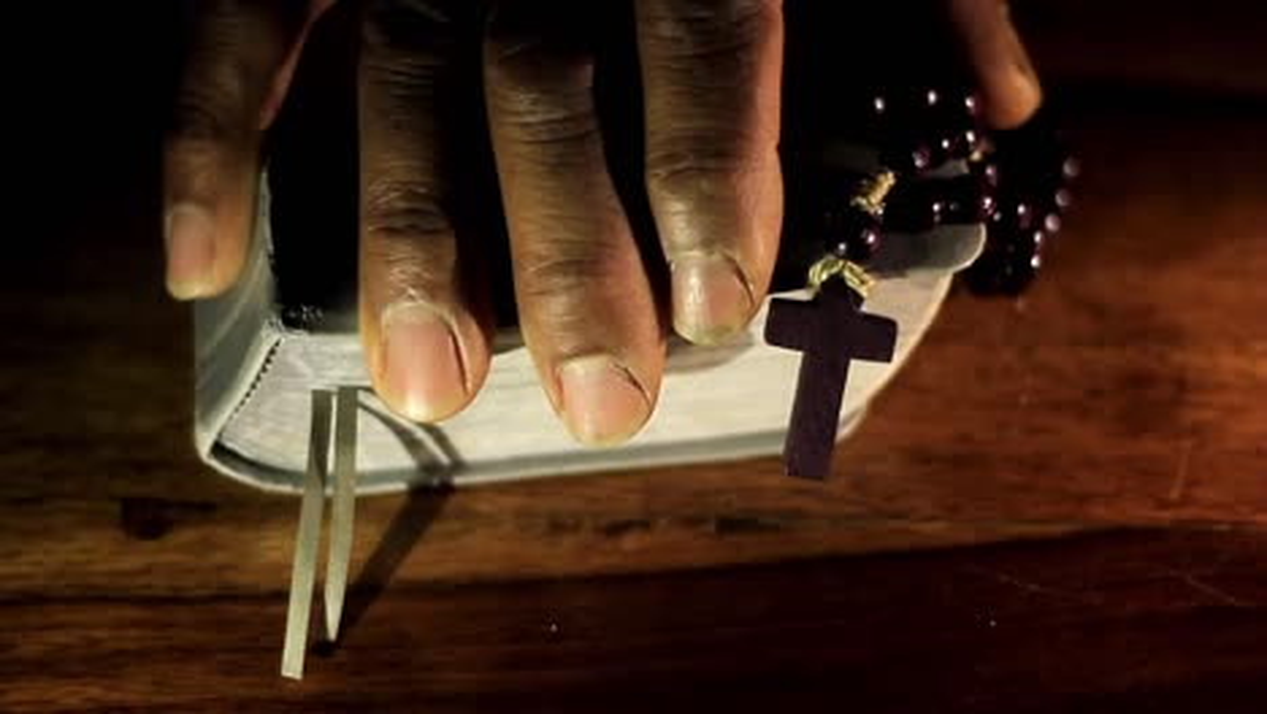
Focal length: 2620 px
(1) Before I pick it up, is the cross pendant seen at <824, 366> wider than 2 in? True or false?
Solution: false
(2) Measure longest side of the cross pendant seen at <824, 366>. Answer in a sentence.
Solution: At its longest, the cross pendant seen at <824, 366> measures roughly 1.3 in.
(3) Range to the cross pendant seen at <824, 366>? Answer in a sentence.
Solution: From where the picture was taken, the cross pendant seen at <824, 366> is about 16.4 in away.
